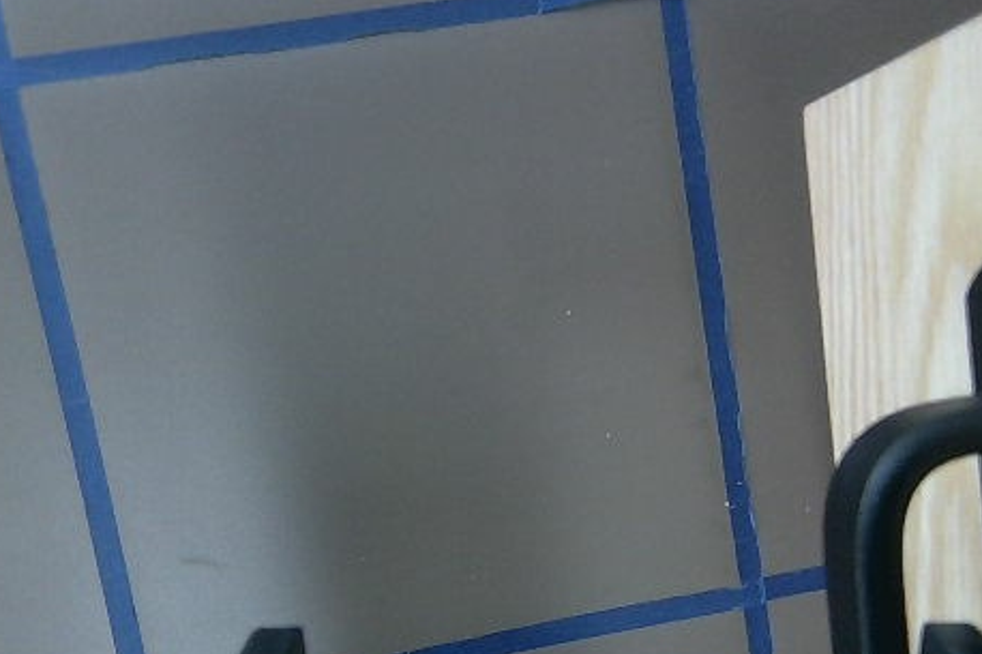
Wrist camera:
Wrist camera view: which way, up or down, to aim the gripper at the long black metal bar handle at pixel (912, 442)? Up.
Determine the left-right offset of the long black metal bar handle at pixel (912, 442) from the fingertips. Right: 5 centimeters.
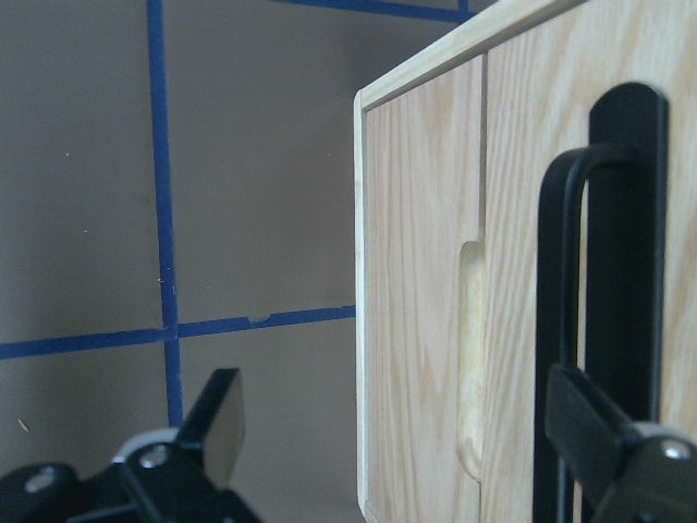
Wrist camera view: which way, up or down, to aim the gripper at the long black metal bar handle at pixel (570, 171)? Up.
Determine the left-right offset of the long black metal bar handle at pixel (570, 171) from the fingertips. Right: 5 centimeters.
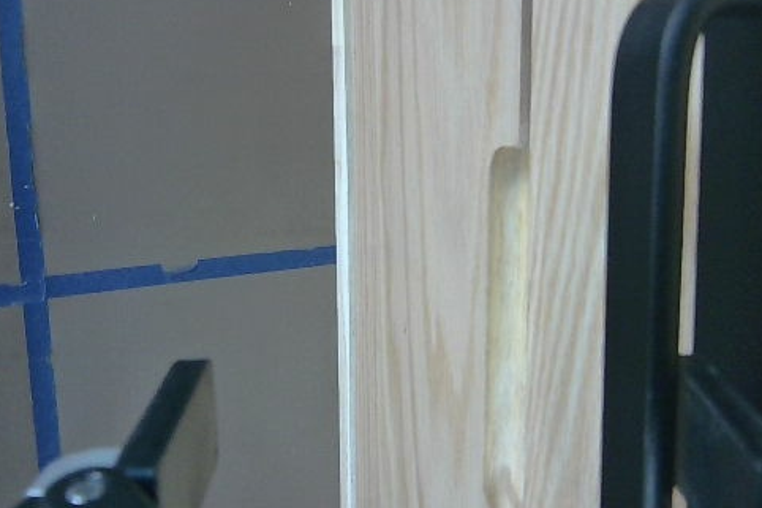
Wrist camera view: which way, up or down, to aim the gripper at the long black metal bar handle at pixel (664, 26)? Up.
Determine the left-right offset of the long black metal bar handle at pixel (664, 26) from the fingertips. Right: 4 centimeters.
